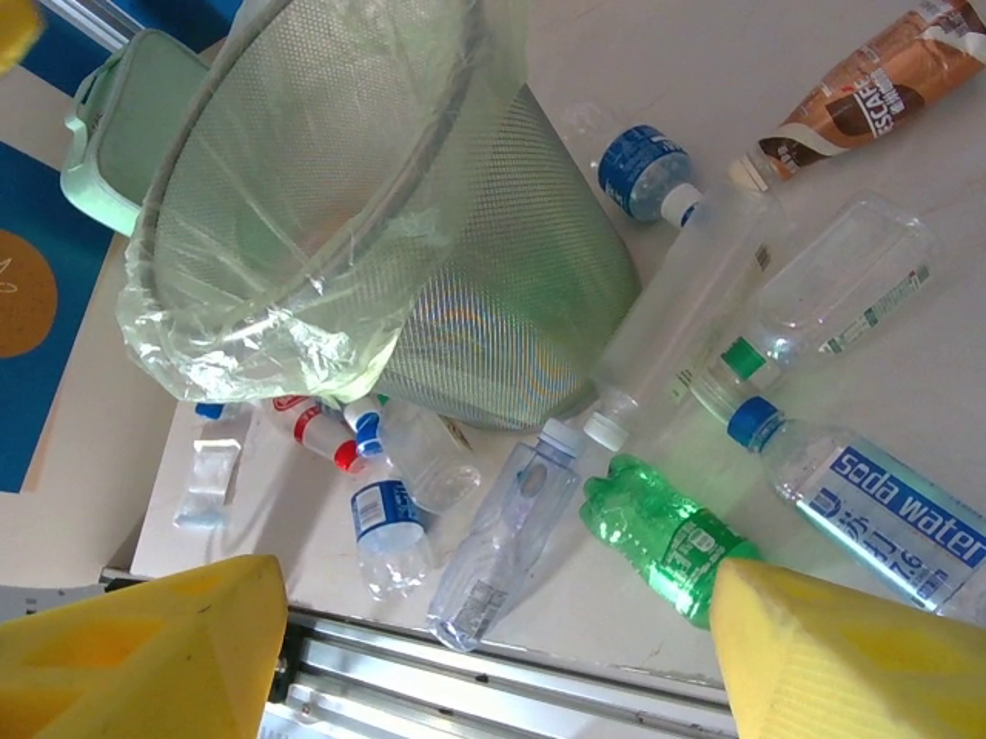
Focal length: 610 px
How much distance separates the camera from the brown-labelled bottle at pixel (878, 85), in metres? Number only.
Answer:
0.392
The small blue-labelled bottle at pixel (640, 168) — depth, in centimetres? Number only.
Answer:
46.7
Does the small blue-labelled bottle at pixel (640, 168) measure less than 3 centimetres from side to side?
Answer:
No
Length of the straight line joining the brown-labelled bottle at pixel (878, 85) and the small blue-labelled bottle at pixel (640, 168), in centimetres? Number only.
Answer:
16.0
